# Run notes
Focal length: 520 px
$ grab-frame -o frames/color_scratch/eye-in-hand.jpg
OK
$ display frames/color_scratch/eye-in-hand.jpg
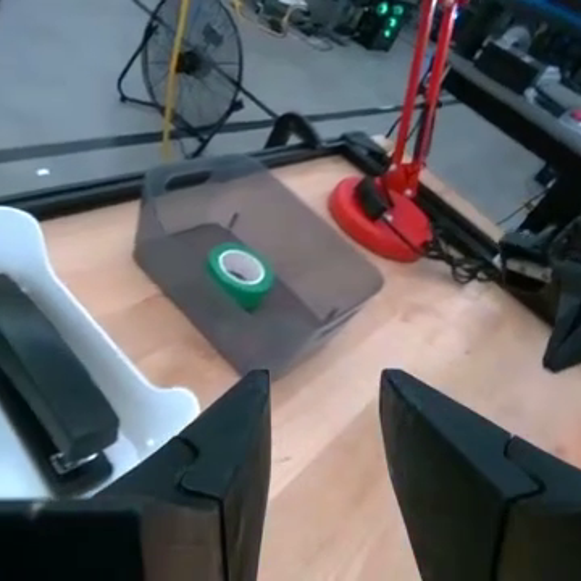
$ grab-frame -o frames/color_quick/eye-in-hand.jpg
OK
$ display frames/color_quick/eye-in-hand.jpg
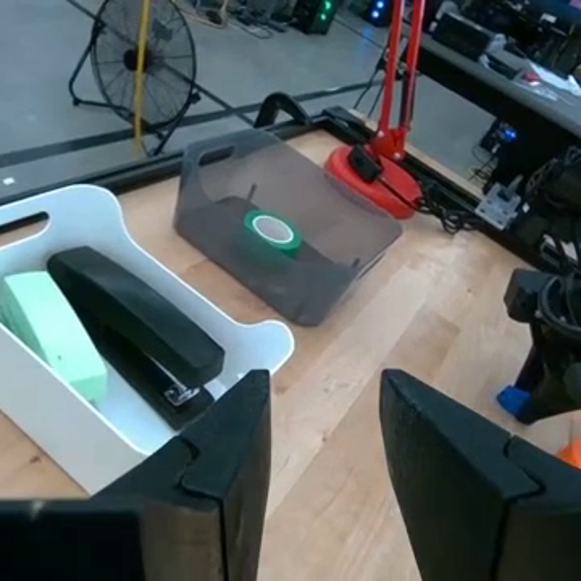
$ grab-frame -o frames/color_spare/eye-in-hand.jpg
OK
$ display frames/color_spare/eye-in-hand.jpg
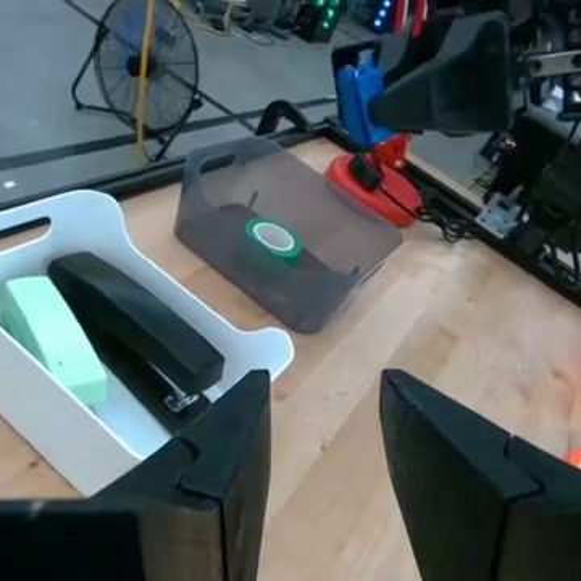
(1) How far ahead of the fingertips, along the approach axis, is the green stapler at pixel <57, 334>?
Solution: ~18.2 centimetres
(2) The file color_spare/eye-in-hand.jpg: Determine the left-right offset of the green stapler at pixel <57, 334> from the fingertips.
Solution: left: 13.8 centimetres
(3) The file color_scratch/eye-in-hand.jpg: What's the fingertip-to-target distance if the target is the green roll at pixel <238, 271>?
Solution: ~36.8 centimetres
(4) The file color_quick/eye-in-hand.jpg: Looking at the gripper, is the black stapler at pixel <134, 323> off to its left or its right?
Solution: left
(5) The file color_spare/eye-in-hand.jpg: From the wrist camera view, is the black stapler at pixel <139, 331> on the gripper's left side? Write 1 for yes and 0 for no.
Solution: 1
